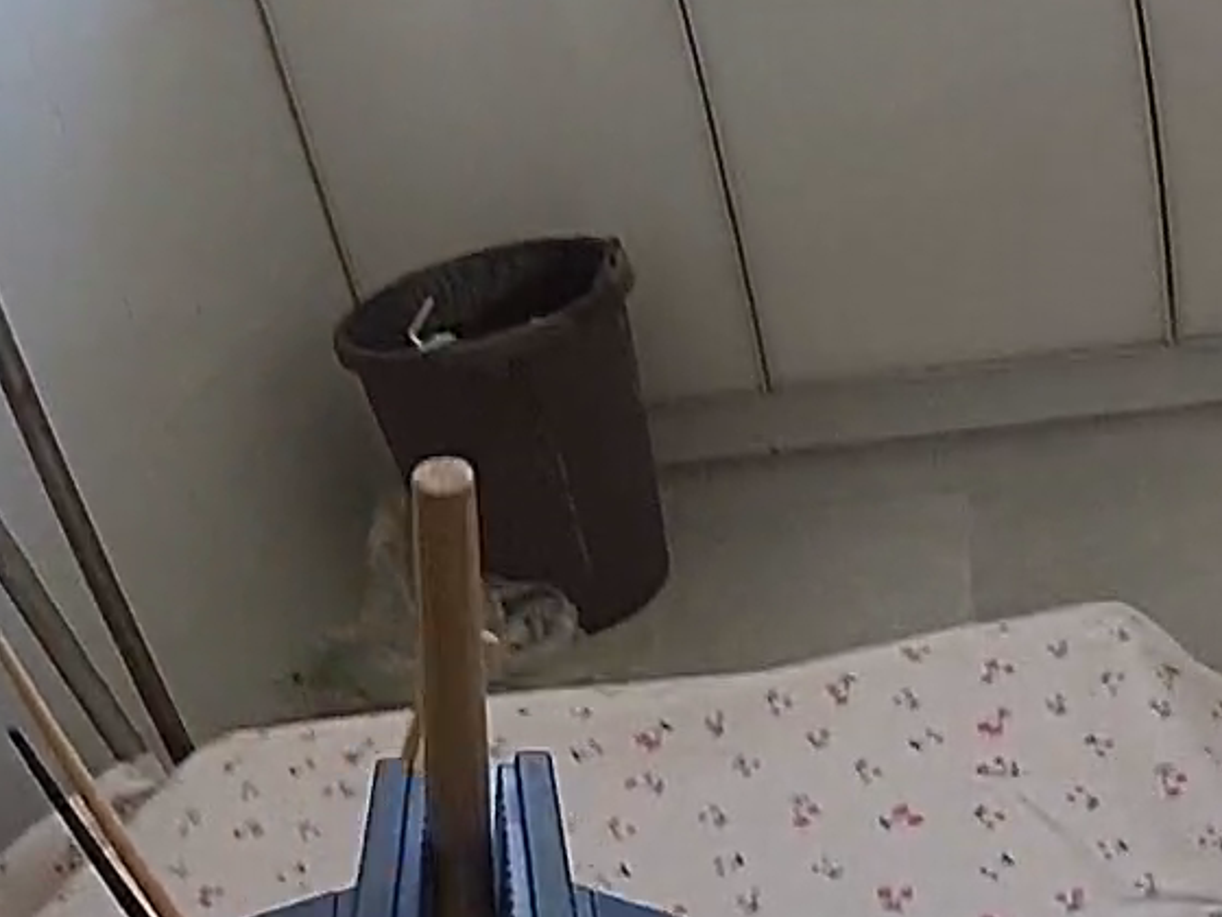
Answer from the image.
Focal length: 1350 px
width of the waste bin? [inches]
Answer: around 8.5 inches
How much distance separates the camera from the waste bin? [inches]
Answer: around 40.9 inches
